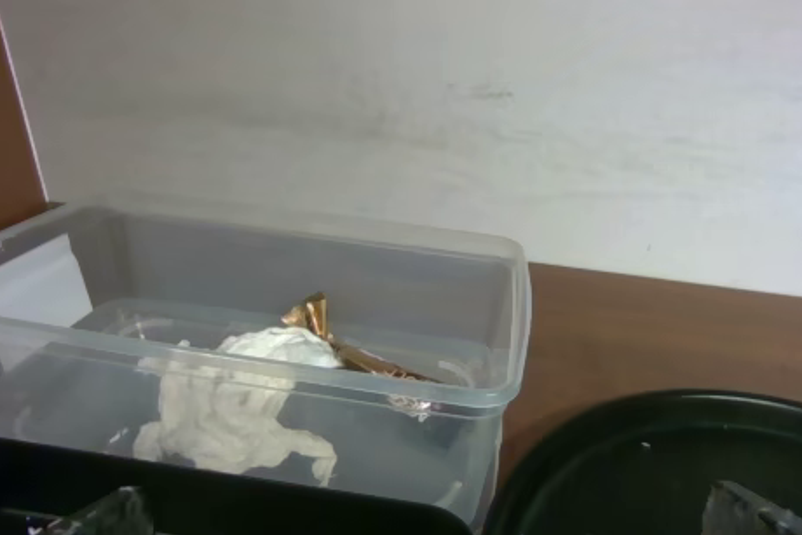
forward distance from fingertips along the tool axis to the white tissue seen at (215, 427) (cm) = 18.6
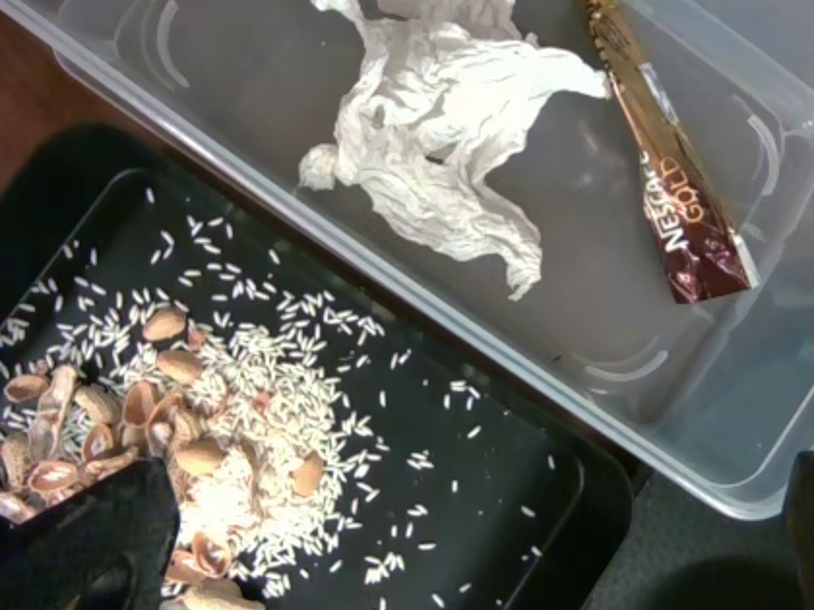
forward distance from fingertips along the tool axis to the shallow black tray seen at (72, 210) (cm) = 17.9
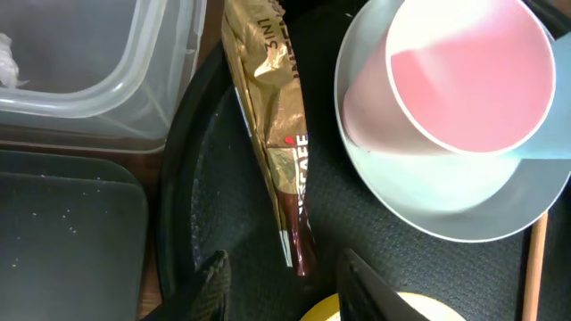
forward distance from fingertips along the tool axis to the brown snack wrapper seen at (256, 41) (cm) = 9.6
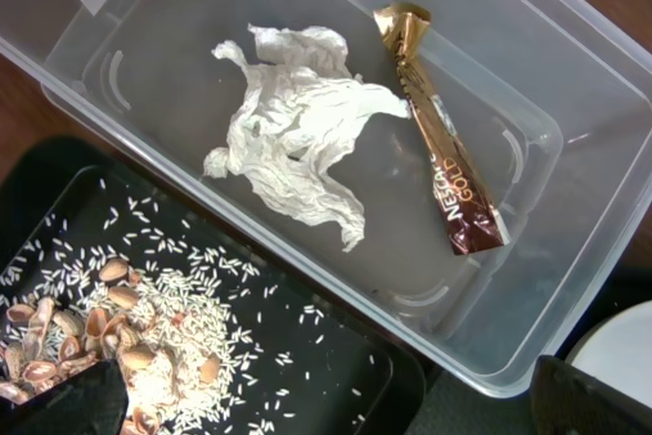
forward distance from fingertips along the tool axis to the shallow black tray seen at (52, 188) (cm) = 17.9
